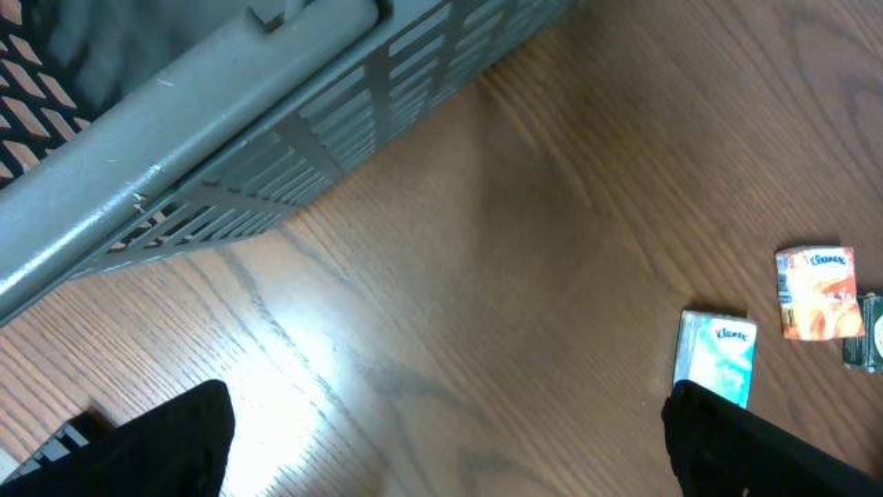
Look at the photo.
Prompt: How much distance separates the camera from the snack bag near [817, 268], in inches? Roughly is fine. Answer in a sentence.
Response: In camera coordinates, the snack bag near [817, 268] has a depth of 14 inches.

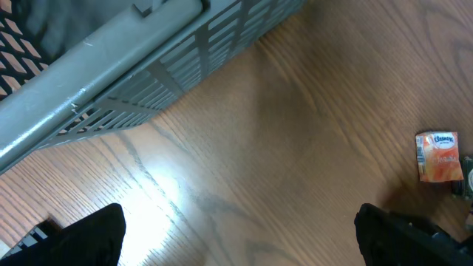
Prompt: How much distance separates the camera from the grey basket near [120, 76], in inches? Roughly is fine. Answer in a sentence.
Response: In camera coordinates, the grey basket near [120, 76] has a depth of 5 inches.

